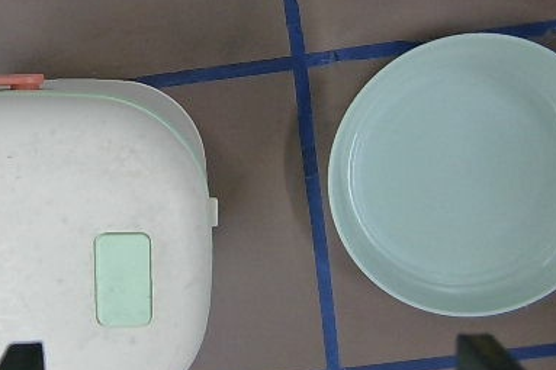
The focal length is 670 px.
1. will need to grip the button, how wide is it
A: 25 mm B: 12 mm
A: 25 mm
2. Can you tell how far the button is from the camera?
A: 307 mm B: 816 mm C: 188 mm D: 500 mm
A: 307 mm
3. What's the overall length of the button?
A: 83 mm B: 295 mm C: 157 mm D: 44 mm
D: 44 mm
